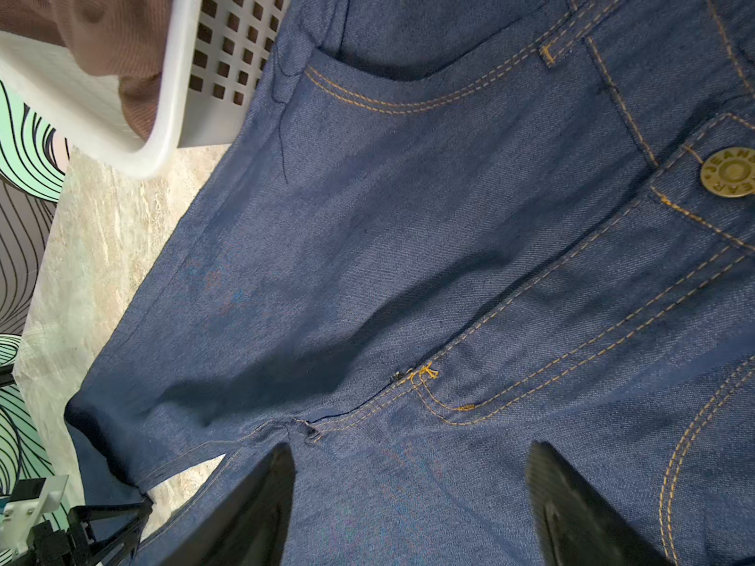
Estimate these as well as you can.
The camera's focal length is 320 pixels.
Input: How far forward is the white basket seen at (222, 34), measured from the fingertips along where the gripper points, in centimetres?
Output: ~12.9 centimetres
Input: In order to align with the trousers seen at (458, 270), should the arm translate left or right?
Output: right
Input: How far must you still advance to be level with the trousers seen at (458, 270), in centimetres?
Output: ~11.7 centimetres
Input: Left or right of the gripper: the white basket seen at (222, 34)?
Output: left
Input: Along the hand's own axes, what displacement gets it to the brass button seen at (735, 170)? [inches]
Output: 5.5 inches to the right, 2.6 inches up, 3.0 inches forward
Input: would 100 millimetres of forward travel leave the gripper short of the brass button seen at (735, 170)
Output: no
